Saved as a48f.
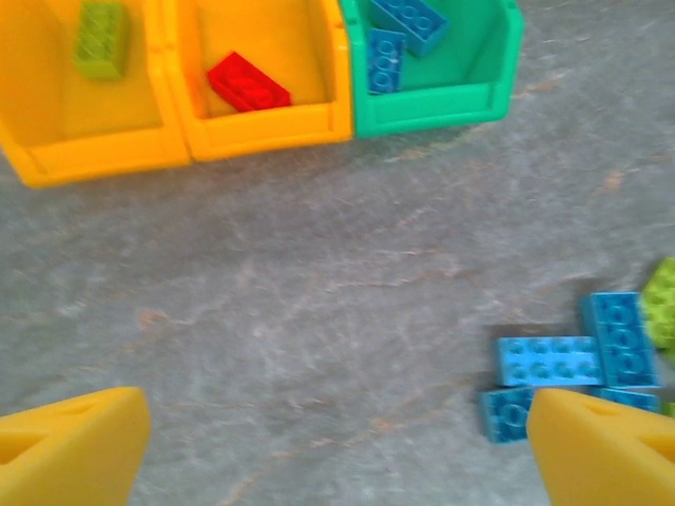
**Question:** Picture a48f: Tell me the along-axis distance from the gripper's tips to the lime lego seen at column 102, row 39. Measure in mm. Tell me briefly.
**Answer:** Something like 309 mm.

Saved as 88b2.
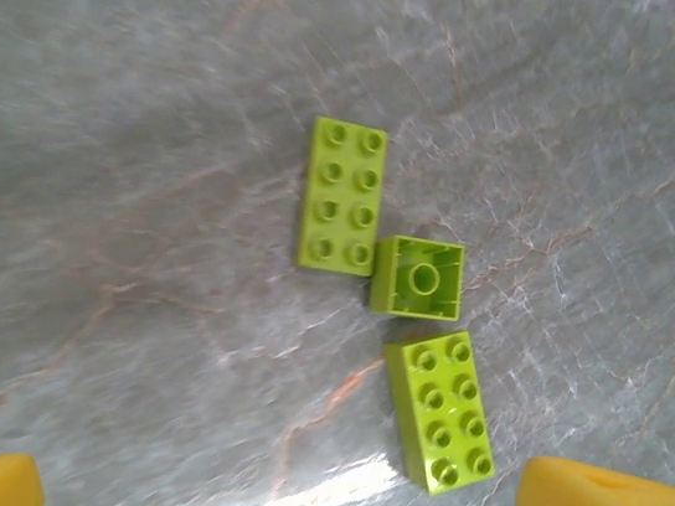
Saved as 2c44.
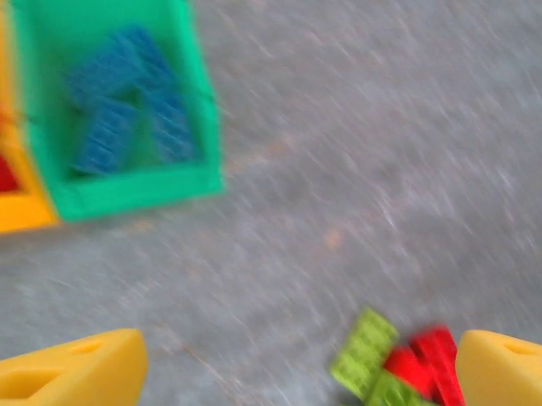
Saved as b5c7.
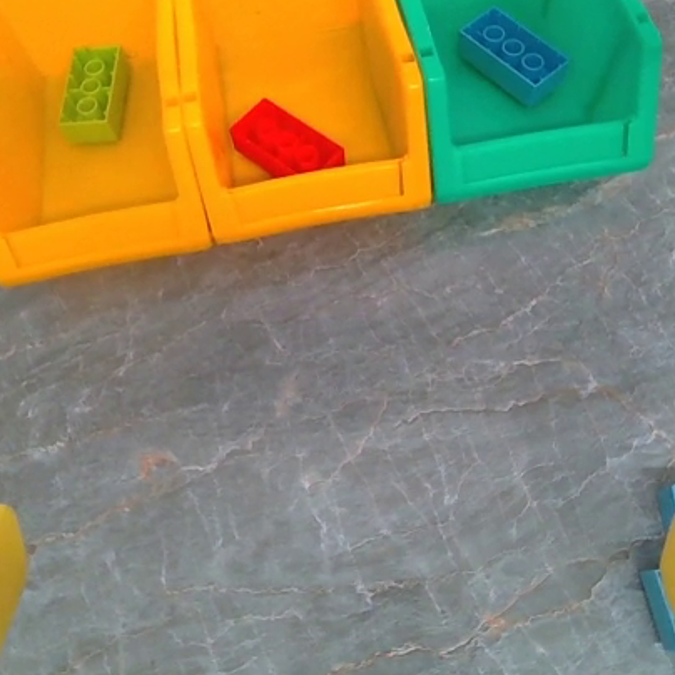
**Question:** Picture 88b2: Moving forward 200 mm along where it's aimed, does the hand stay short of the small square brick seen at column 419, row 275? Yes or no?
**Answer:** no

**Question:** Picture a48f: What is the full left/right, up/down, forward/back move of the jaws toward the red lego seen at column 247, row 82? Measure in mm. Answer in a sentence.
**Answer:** Move the gripper 73 mm to the left, 52 mm up and 285 mm forward.

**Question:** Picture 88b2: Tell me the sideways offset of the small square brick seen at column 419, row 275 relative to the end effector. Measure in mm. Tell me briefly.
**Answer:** About 59 mm to the right.

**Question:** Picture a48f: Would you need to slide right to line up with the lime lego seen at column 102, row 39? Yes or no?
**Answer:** no

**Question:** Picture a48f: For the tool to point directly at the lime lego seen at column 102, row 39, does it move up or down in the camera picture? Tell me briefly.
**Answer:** Up, as the camera sees it.

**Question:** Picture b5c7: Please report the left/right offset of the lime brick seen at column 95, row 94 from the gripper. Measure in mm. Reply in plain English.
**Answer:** For the lime brick seen at column 95, row 94: 154 mm to the left.

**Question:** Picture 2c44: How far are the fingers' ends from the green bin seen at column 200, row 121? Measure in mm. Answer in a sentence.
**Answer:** I'd put it at 222 mm.

